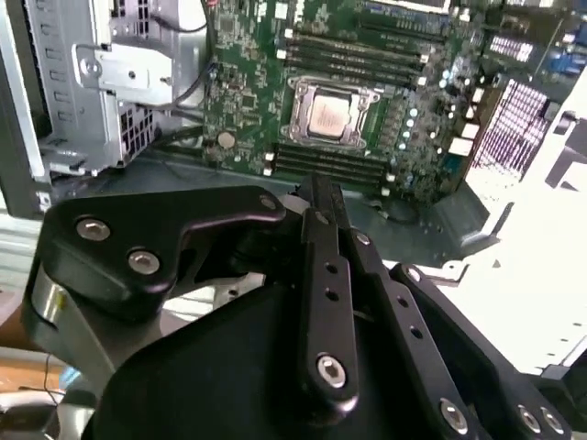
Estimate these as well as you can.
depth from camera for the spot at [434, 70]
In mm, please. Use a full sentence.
The estimated depth of the spot at [434, 70] from the camera is 384 mm.
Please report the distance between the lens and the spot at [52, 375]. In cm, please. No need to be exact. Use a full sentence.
The distance from the camera to the spot at [52, 375] is 97 cm.
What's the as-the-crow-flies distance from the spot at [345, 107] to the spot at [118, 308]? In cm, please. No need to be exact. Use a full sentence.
The 3D distance between the spot at [345, 107] and the spot at [118, 308] comes to 37 cm.
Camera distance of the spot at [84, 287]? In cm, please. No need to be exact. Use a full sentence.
Along the camera's viewing axis, the spot at [84, 287] is 7 cm out.
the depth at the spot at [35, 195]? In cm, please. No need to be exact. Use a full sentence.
From where the picture was taken, the spot at [35, 195] is about 32 cm away.
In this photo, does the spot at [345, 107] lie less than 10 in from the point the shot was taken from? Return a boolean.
False
